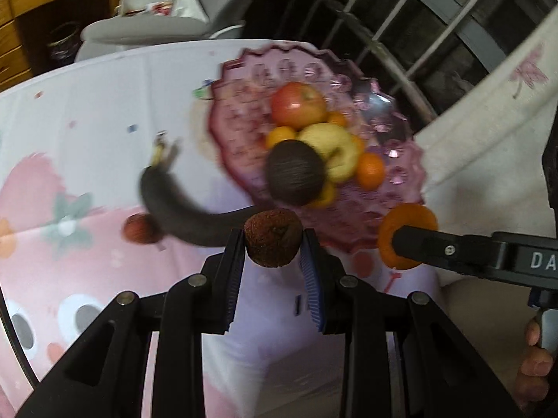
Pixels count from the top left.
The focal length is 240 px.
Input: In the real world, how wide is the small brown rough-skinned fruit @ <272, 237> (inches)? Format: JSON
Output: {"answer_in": 1.1}
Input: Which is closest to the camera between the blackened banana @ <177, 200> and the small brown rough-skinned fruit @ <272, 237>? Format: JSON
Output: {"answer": "small brown rough-skinned fruit"}
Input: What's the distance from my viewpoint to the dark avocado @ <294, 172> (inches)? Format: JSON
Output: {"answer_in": 7.4}
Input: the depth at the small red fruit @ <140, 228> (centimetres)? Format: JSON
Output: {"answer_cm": 18.5}
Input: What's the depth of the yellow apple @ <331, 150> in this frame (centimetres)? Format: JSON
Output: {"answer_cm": 23.6}
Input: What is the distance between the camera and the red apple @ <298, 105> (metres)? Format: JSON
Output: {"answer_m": 0.260}
